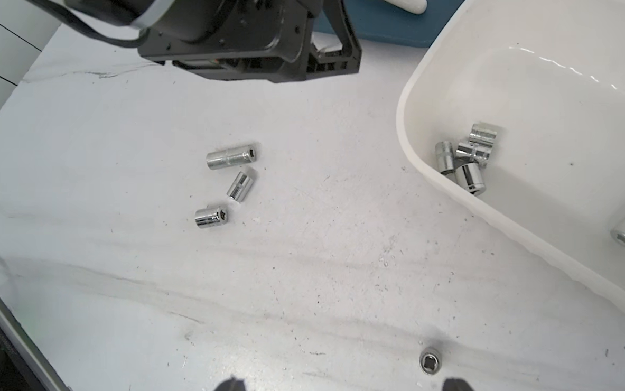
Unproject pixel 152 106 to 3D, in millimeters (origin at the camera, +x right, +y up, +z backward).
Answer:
(-185, 96, -436)

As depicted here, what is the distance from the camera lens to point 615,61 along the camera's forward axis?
247 millimetres

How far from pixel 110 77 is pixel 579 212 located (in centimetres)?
53.3

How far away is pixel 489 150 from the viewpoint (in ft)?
0.897

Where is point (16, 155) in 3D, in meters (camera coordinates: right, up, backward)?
(-0.380, 0.048, -0.497)

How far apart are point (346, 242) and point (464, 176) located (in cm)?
11.1

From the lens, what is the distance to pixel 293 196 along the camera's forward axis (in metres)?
0.339

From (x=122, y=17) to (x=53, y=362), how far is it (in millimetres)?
388

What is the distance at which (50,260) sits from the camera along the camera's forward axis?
0.423 meters

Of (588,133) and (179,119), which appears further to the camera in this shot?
(179,119)

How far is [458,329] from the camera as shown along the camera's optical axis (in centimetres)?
25.9

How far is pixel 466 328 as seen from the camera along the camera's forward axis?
25.7cm

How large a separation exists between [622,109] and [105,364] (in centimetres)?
49.9

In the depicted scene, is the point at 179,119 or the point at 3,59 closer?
the point at 179,119

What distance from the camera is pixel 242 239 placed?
346 mm

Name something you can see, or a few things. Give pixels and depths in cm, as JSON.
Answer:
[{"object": "upright socket", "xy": [429, 361], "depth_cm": 24.2}]

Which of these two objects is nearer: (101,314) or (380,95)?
(380,95)

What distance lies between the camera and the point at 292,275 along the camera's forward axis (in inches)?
12.52
